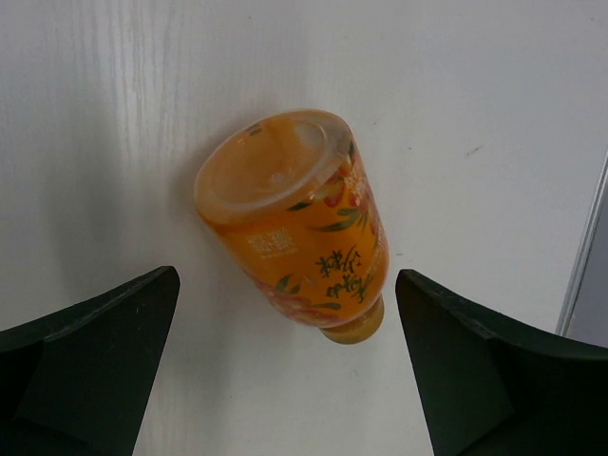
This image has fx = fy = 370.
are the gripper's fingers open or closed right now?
open
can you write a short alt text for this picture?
a gripper's two black fingers reach toward an orange container with a leafy print on a pale surface.
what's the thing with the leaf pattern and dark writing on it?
it looks like an orange plastic bottle or cup-shaped container with a printed label.
Compute the depth of the orange bottle at (294, 223) in camera coordinates. (Unit: millimetres) Return JSON.
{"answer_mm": 116}
